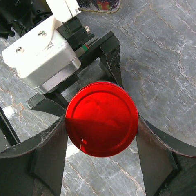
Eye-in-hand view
the round red lid @ 101,119 z-depth - 13.7 cm.
the spot at 124,73 or the spot at 118,136 nearer camera - The spot at 118,136.
camera depth of the spot at 57,50 - 11.0 cm.
